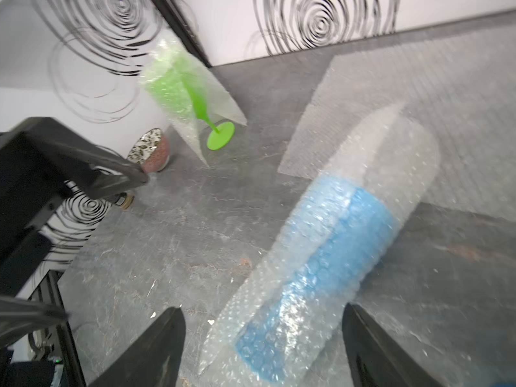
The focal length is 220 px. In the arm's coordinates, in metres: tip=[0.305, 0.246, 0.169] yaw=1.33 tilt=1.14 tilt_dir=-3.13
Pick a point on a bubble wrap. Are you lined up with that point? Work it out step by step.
Bubble wrap: at (279, 320)
Going straight down, the gripper lands at: (343, 338)
Offset right in the image ~ -0.036 m
Offset up in the image ~ 0.010 m
Image right, in the arm's axes = (cos(yaw), sin(yaw)) = (cos(1.33), sin(1.33)) = (0.238, 0.971)
Image up, in the arm's axes = (-sin(yaw), cos(yaw)) = (-0.971, 0.238)
Move = offset right * image right + offset up * image up = -0.036 * (0.238, 0.971) + 0.010 * (-0.971, 0.238) = (-0.018, -0.033) m
Target = tip + move = (0.305, 0.246) + (-0.018, -0.033) = (0.287, 0.213) m
Length of the move = sqrt((-0.018)**2 + (-0.033)**2) = 0.038 m
Lined up (within 0.02 m)? 0.038 >= 0.02, so no
